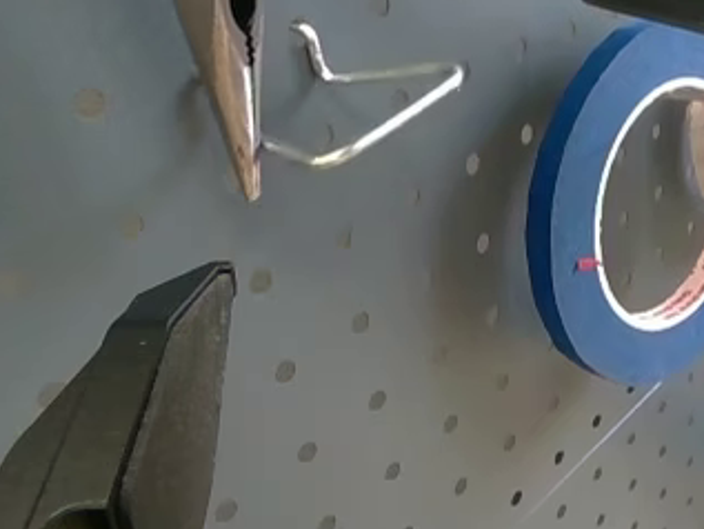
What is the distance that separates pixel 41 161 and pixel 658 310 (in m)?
0.24

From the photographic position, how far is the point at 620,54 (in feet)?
0.91

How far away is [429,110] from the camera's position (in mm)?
244

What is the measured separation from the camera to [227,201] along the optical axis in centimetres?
20.4

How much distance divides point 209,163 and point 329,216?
0.04 m

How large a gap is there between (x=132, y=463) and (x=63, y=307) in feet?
0.34

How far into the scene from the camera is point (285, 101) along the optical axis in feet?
0.69

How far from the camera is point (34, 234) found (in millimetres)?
175

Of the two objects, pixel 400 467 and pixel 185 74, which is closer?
pixel 185 74

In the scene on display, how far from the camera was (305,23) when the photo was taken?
0.682 ft

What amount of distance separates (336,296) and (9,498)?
0.15m

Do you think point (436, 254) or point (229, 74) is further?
point (436, 254)

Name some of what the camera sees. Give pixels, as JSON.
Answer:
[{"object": "blue tape roll", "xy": [636, 210]}]

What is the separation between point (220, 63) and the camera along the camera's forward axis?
0.16 m

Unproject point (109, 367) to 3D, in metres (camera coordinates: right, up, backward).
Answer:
(-0.026, -0.011, -0.099)

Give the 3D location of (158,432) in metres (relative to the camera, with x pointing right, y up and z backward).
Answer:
(-0.020, -0.018, -0.095)

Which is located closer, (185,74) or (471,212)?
(185,74)

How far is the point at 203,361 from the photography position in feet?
0.38
